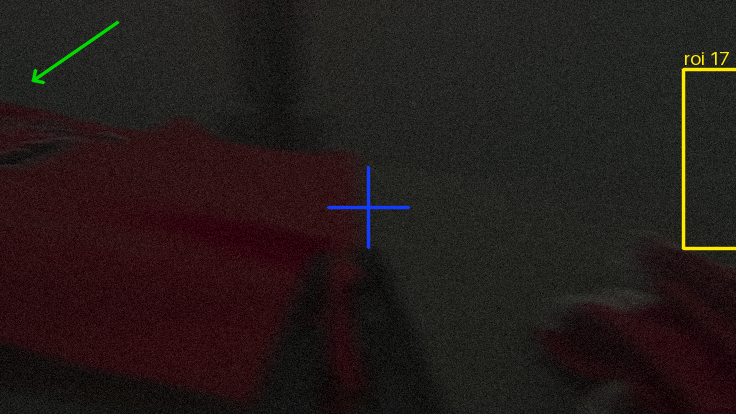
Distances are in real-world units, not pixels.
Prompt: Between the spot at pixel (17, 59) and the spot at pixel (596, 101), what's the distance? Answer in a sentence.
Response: I'd say 62.2 centimetres.

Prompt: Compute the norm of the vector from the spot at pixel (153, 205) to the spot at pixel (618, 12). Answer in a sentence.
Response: They're about 43.4 centimetres apart.

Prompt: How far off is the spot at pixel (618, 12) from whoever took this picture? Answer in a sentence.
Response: It's roughly 43.8 centimetres from the lens.

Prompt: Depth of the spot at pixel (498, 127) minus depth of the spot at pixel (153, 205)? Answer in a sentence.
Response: The gap is 36.6 centimetres.

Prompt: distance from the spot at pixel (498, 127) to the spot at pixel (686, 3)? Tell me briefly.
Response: Somewhere around 19.3 centimetres.

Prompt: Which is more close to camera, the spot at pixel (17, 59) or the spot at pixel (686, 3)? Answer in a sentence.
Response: It's the spot at pixel (686, 3).

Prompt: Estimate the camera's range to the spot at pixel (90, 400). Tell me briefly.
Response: Roughly 14.9 centimetres.

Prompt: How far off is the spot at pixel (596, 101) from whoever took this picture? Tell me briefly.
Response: Roughly 49.6 centimetres from the viewpoint.

